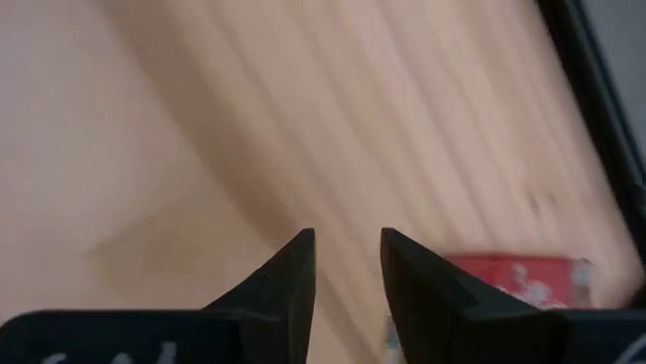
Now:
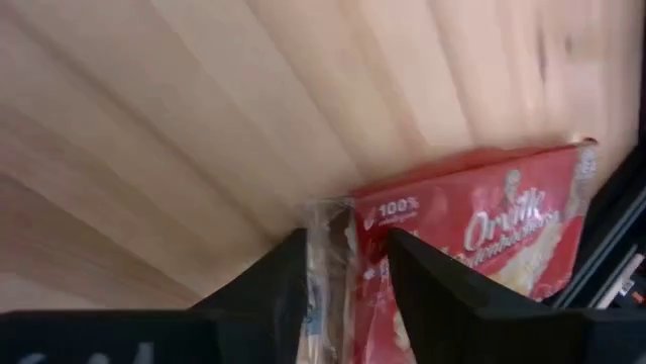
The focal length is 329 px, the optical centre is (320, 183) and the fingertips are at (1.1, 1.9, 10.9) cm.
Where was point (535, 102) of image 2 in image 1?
[533, 228]
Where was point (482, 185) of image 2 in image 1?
[497, 269]
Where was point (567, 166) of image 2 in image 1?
[565, 273]
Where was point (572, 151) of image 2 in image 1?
[567, 263]
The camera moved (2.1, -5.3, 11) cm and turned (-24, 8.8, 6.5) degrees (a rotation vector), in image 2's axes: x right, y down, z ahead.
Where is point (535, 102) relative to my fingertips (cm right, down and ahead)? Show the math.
In image 1: (533, 228)
Lens distortion: small
With the camera's turn undone = (533, 228) rotated by (24, -8.8, -6.5) degrees = (470, 68)
Shift in x = 470 − 535 = -65 px
Pixels from centre = 470 − 320 = 150 px
Depth = (focal length × move right − pixels from centre × move ahead) / shift = (329 × 2.1 − 150 × 11) / (-65) = (690.9 − 1650) / (-65) = -959.1 / (-65) = 14.8 cm
Right of the camera = (x − centre x) × depth / focal length = (535 − 320) × 14.8 / 329 = 9.7 cm
Down from the camera = (y − centre y) × depth / focal length = (102 − 183) × 14.8 / 329 = -3.6 cm
From the fingertips = (right, down, depth) − fingertips = (9.7, -3.6, 14.8) − (1.1, 1.9, 10.9) = (8.6, -5.5, 3.9) cm
Would closing now pinch that exact spot? no
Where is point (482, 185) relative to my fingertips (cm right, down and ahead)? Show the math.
In image 1: (497, 269)
Lens distortion: small
With the camera's turn undone = (497, 269) rotated by (24, -8.8, -6.5) degrees = (435, 111)
Shift in y = 111 − 185 = -74 px
Pixels from centre = 111 − 183 = -72 px
Depth = (focal length × move down − pixels from centre × move ahead) / shift = (329 × (-5.3) − (-72) × 11) / (-74) = (-1743.7 − (-792)) / (-74) = -951.7 / (-74) = 12.9 cm
Right of the camera = (x − centre x) × depth / focal length = (482 − 320) × 12.9 / 329 = 6.4 cm
Down from the camera = (y − centre y) × depth / focal length = (185 − 183) × 12.9 / 329 = 0.1 cm
From the fingertips = (right, down, depth) − fingertips = (6.4, 0.1, 12.9) − (1.1, 1.9, 10.9) = (5.3, -1.8, 2.0) cm
Would closing now pinch that exact spot? no
